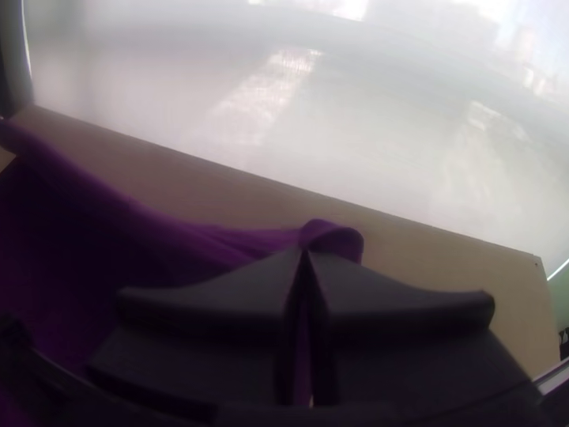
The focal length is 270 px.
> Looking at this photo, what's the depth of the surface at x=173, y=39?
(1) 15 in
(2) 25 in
(1)
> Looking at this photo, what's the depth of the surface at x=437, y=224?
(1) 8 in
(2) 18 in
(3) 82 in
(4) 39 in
(2)
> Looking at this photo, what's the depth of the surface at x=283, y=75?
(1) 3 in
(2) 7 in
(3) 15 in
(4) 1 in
(3)
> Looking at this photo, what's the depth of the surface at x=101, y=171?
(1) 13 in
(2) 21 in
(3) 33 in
(1)
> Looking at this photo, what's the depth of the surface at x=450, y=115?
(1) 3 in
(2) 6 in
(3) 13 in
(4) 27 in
(3)
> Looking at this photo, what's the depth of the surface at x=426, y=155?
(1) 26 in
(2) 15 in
(2)
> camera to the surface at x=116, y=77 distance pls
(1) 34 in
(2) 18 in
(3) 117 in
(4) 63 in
(2)
